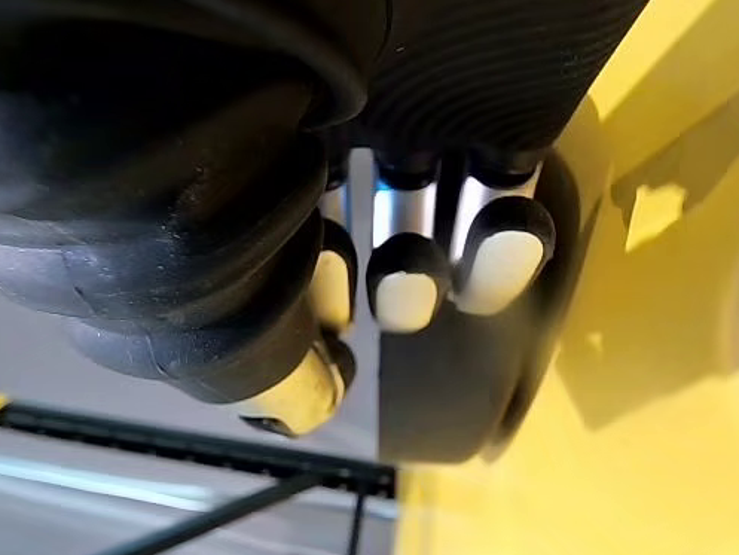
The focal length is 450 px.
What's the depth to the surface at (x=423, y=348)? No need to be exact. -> 16 cm
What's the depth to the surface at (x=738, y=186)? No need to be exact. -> 9 cm
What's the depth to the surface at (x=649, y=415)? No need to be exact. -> 10 cm
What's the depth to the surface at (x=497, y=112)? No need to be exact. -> 9 cm
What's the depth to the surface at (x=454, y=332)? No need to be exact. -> 16 cm
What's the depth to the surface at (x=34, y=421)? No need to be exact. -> 74 cm
